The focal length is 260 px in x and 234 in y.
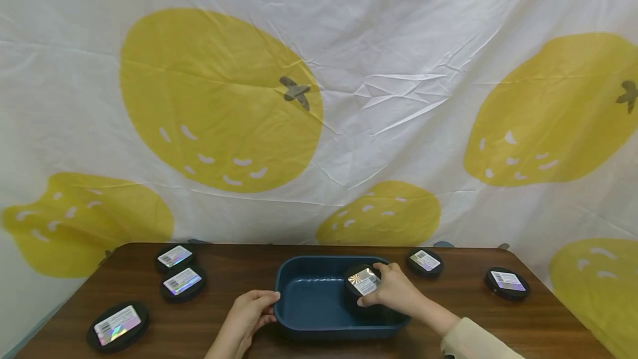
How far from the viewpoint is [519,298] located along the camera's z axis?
0.55 metres

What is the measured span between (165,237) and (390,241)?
54.2 centimetres

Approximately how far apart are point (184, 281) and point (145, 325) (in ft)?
0.30

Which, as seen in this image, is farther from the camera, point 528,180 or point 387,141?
point 528,180

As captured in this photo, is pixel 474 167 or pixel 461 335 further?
pixel 474 167

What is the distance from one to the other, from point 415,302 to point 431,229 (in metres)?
0.30

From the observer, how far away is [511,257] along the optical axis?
66.2cm

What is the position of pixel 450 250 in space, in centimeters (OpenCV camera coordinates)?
(33.0, 20.1, 66.4)

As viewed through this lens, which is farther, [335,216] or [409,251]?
[409,251]

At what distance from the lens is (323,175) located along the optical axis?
497mm

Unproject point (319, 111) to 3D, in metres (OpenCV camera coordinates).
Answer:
(-0.006, -0.125, 0.418)

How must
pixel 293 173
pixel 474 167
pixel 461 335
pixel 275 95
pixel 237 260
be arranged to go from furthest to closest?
pixel 237 260, pixel 474 167, pixel 293 173, pixel 275 95, pixel 461 335

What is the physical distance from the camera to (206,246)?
2.084 ft

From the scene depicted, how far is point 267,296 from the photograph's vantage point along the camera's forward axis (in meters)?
0.42

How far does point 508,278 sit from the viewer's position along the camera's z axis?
57.3cm

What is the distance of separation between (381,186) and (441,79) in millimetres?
236

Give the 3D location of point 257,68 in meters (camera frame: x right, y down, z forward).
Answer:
(-0.093, -0.176, 0.366)

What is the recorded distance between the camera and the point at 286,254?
2.130 feet

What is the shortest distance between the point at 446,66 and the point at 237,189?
0.43 m

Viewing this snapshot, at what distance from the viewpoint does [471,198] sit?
0.58 metres

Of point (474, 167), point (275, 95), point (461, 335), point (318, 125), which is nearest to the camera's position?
point (461, 335)

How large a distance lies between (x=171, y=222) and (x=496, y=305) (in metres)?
0.72

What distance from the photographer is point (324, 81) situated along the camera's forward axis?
1.294 ft
